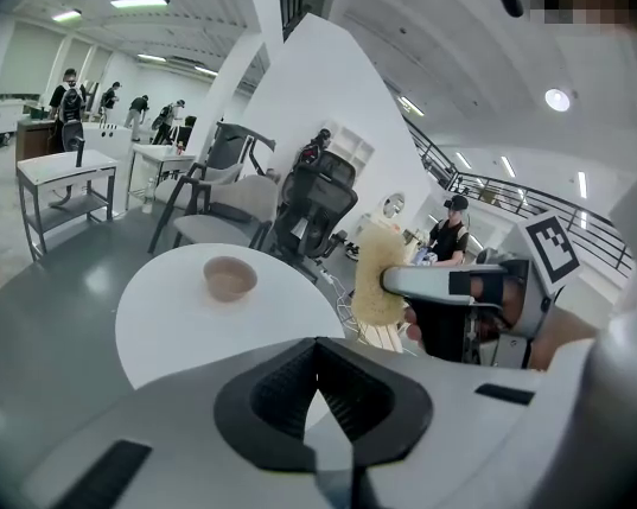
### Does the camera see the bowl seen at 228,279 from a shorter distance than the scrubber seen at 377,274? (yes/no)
No

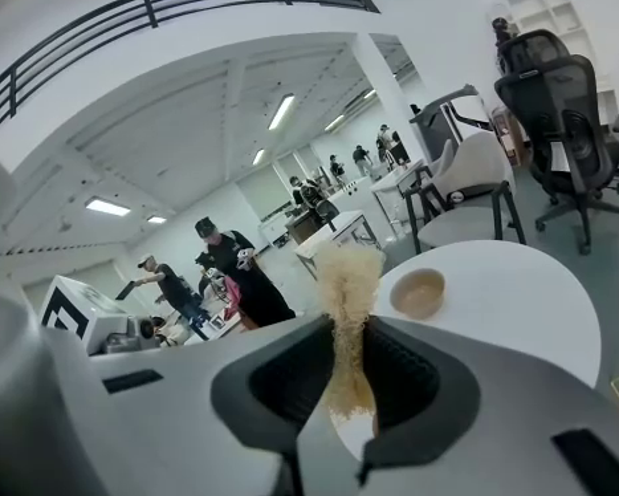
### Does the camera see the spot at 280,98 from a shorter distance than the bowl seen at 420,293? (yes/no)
No

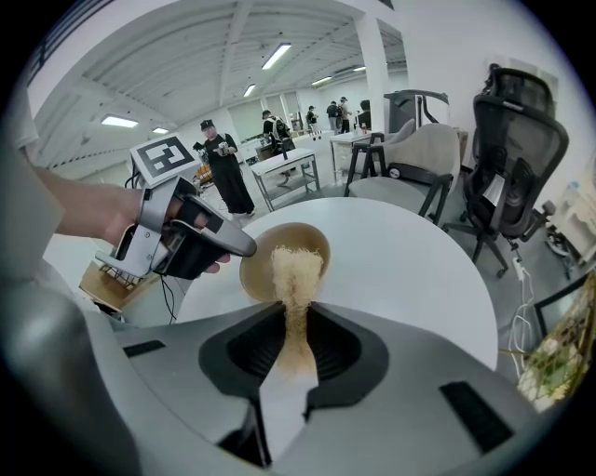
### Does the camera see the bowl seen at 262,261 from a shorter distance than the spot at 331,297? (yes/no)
No

